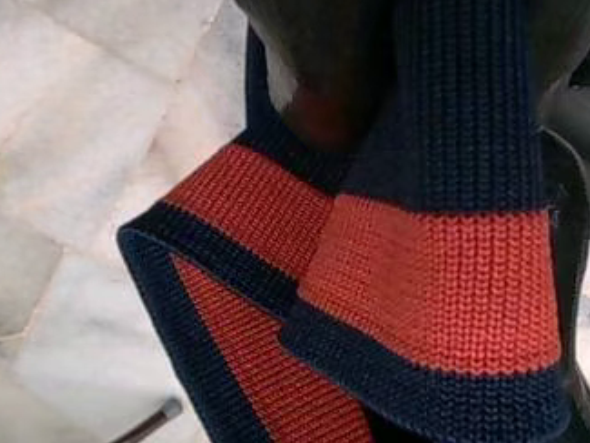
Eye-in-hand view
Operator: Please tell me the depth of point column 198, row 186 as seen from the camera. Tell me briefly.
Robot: Looking through the camera, point column 198, row 186 is about 9.6 centimetres away.
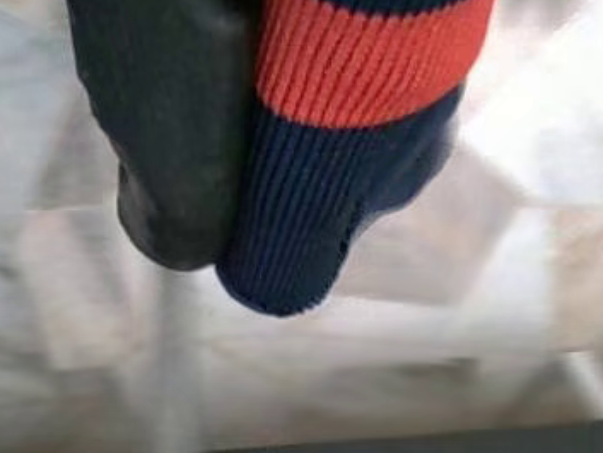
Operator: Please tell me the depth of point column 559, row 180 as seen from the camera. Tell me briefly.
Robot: Looking through the camera, point column 559, row 180 is about 93.8 centimetres away.
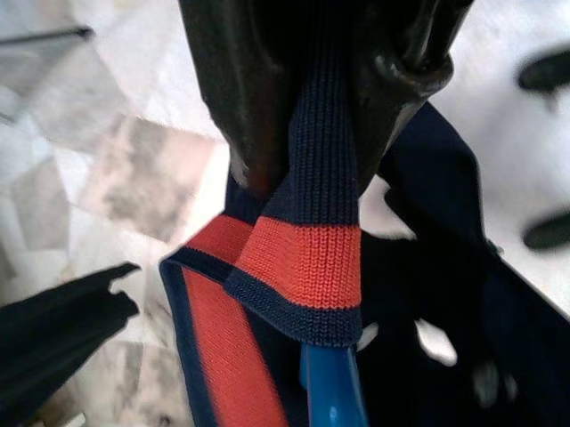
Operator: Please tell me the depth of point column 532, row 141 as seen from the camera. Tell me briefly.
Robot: Looking through the camera, point column 532, row 141 is about 63.2 centimetres away.
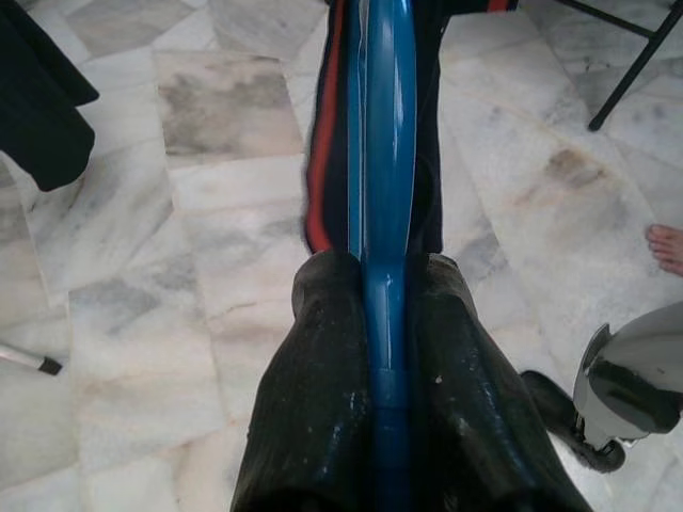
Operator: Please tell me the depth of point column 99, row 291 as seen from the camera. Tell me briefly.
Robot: Looking through the camera, point column 99, row 291 is about 84.4 centimetres away.
